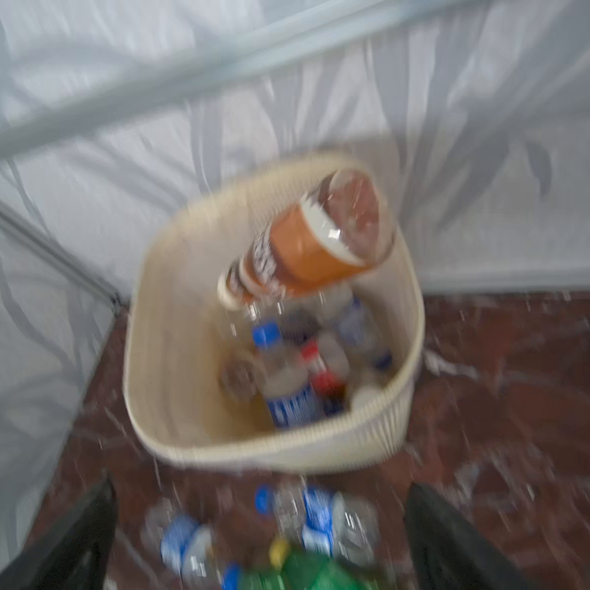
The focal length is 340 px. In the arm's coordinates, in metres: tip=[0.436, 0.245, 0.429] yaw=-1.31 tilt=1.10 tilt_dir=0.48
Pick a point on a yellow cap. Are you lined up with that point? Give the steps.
Yellow cap: at (280, 547)
Spot straight below the gripper: (391, 534)
Error right in the picture ≈ -0.128 m
Error up in the picture ≈ -0.010 m
Picture right, in the arm's axes = (cos(yaw), sin(yaw)) = (cos(-1.31), sin(-1.31)) = (0.258, -0.966)
Picture up, in the arm's axes = (-sin(yaw), cos(yaw)) = (0.966, 0.258)
Move = error right × picture right + error up × picture up = -0.128 × (0.258, -0.966) + (-0.010) × (0.966, 0.258) = (-0.043, 0.121) m
Goal = tip + move = (0.436, 0.245) + (-0.043, 0.121) = (0.393, 0.366) m
Distance to move = √((-0.043)² + 0.121²) = 0.128 m
Lined up (within 0.02 m)? 0.128 ≥ 0.02, so no
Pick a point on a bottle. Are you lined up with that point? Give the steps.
Bottle: at (324, 520)
Spot straight below the gripper: (391, 534)
Error right in the picture ≈ -0.070 m
Error up in the picture ≈ 0.014 m
Picture right, in the arm's axes = (cos(yaw), sin(yaw)) = (cos(-1.31), sin(-1.31)) = (0.258, -0.966)
Picture up, in the arm's axes = (-sin(yaw), cos(yaw)) = (0.966, 0.258)
Move = error right × picture right + error up × picture up = -0.070 × (0.258, -0.966) + 0.014 × (0.966, 0.258) = (-0.005, 0.071) m
Goal = tip + move = (0.436, 0.245) + (-0.005, 0.071) = (0.431, 0.316) m
Distance to move = √((-0.005)² + 0.071²) = 0.071 m
Lined up (within 0.02 m)? 0.071 ≥ 0.02, so no
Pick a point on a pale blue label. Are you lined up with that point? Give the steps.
Pale blue label: at (297, 409)
Spot straight below the gripper: (391, 534)
Error right in the picture ≈ -0.063 m
Error up in the picture ≈ 0.109 m
Picture right, in the arm's axes = (cos(yaw), sin(yaw)) = (cos(-1.31), sin(-1.31)) = (0.258, -0.966)
Picture up, in the arm's axes = (-sin(yaw), cos(yaw)) = (0.966, 0.258)
Move = error right × picture right + error up × picture up = -0.063 × (0.258, -0.966) + 0.109 × (0.966, 0.258) = (0.089, 0.089) m
Goal = tip + move = (0.436, 0.245) + (0.089, 0.089) = (0.525, 0.334) m
Distance to move = √(0.089² + 0.089²) = 0.126 m
Lined up (within 0.02 m)? 0.126 ≥ 0.02, so no
